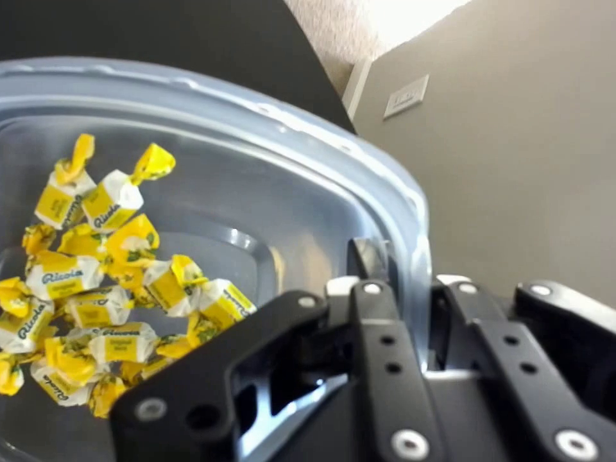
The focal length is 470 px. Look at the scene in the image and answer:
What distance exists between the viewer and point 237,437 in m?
0.090

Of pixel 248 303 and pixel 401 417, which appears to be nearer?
pixel 401 417

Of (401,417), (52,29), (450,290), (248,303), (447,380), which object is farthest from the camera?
(52,29)

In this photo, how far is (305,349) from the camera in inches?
4.70

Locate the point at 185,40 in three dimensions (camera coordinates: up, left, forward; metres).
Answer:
(0.130, 0.084, 0.320)

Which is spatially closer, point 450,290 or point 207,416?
point 207,416

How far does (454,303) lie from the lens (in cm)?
12.3

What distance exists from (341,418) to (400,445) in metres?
0.018

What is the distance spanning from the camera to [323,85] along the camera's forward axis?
1.268ft

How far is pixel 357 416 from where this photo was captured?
0.085 meters

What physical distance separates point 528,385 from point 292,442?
4.2 centimetres

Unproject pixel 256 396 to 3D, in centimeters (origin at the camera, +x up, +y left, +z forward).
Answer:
(-3.7, 1.1, 10.4)

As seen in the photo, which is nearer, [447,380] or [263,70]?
[447,380]

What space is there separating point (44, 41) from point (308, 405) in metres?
0.261

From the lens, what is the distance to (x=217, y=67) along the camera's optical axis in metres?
0.331

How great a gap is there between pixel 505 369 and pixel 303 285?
0.124 m

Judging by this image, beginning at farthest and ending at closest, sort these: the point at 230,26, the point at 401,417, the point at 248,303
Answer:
the point at 230,26 → the point at 248,303 → the point at 401,417

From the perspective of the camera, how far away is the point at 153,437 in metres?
0.079

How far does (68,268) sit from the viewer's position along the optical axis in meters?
0.188

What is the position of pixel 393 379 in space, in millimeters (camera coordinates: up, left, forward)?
(-27, -16, 86)

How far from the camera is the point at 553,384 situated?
0.084 m

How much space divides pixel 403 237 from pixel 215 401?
0.284 ft

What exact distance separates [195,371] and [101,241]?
11.8 centimetres
